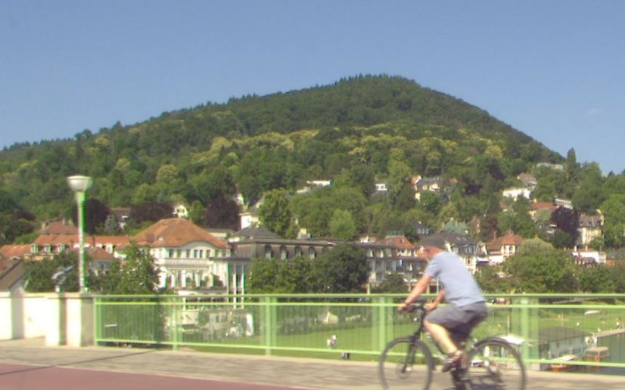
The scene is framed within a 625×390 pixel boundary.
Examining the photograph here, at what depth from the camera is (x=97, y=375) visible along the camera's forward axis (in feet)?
37.3

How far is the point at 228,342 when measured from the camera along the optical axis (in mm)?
13872

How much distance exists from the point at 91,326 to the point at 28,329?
12.9ft

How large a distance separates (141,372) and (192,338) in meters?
3.24

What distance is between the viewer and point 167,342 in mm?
14998

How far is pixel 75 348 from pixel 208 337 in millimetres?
3475

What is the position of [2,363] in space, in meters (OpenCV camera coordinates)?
(-5.22, 2.83, 13.63)

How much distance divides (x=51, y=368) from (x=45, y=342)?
5.44 metres

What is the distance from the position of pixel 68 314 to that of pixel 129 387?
7.41m

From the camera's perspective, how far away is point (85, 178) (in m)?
16.9

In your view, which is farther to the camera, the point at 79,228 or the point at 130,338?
the point at 79,228

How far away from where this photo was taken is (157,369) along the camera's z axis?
11.7 meters

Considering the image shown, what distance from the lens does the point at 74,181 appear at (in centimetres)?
1691

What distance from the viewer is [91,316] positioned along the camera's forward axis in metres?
16.7

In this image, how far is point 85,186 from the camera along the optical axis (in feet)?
55.7

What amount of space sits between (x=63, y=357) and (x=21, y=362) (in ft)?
2.34

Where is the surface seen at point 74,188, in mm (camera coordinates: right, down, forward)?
(-4881, -67, 16848)

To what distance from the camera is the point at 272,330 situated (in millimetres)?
13229

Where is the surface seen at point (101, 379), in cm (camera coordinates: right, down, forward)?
(-292, 252, 1092)
